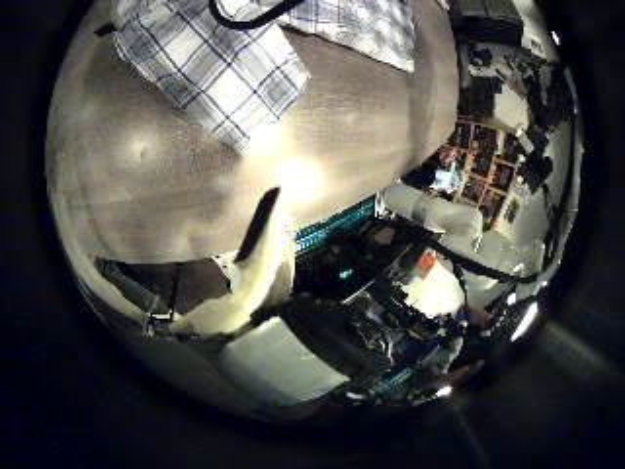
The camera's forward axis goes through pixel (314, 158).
Compute the depth of the point at <422, 94> in camera coordinates. Measure in inches. Number only.
11.8

The point at <311, 229> closer than 20 inches to the lens? Reply YES or NO.
YES.

For this image, is the camera closer to the point at <307, 188> or not, when compared with the point at <264, 53>? Reply YES or NO.
NO.

